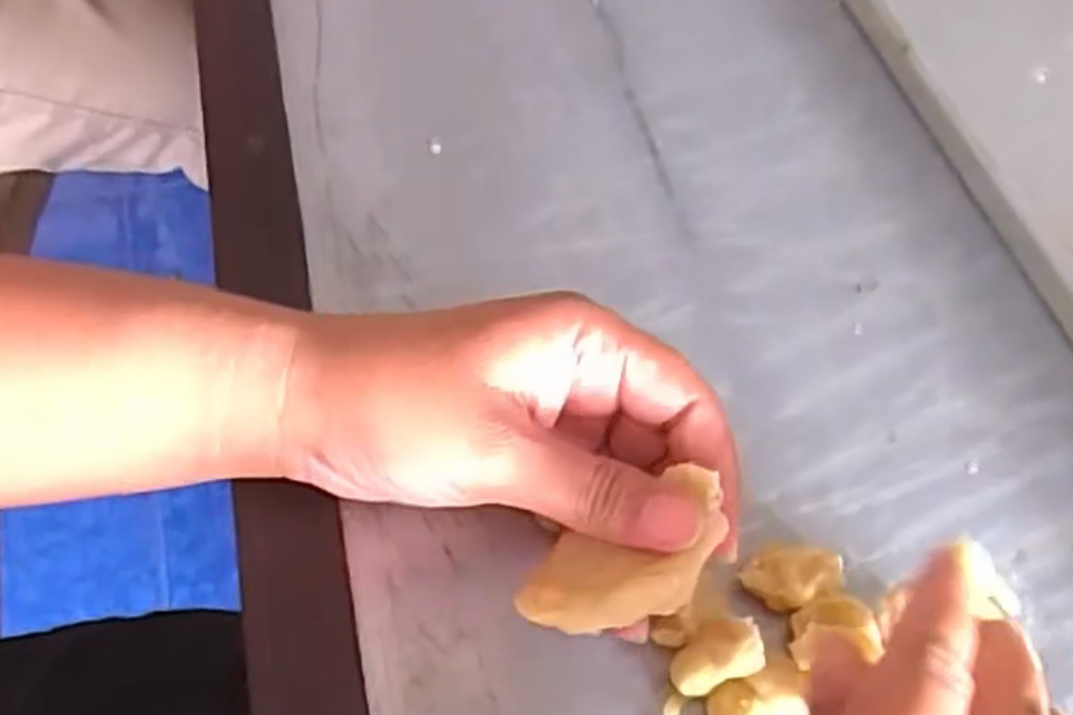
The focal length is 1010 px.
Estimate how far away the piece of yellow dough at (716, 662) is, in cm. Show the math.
Endpoints: (668, 677), (760, 632)
Real span ≈ 3.2 cm
Apparent span = √((760 − 668)² + (677 − 632)²) = 102 px
Distance = focal length × real span / apparent span = 1010 × 3.2 / 102 = 31.7 cm
